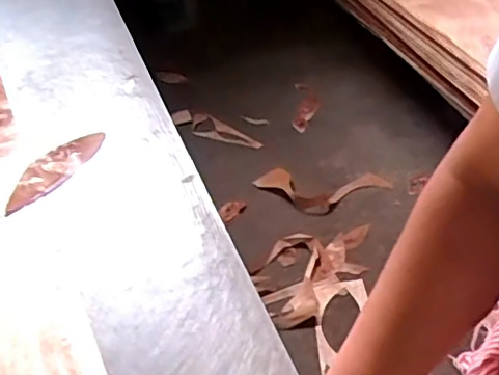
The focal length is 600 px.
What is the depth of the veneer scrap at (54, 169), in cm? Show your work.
Opposite edges: (5, 205), (105, 134)
Physical span ≈ 18.6 cm
Span in pixels = √((105 − 5)² + (205 − 134)²) = 123 px
Distance = focal length × physical span ÷ span in pixels = 600 × 18.6 ÷ 123 = 90.7 cm
